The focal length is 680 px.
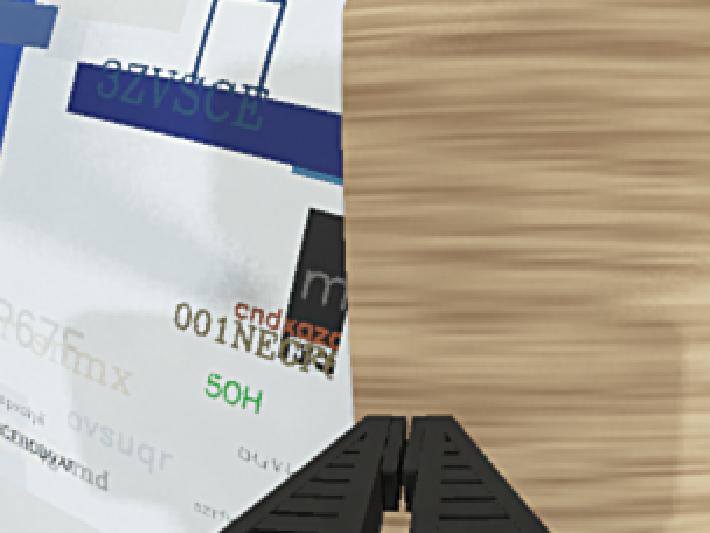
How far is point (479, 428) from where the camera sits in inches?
5.13

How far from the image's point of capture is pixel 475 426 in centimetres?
13.1

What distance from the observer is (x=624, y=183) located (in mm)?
118

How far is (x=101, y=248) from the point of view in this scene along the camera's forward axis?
0.152 metres

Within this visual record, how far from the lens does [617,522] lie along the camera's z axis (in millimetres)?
124

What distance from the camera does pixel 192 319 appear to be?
0.147 m

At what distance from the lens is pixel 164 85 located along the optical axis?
0.144 meters

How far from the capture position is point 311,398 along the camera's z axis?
14.0 centimetres
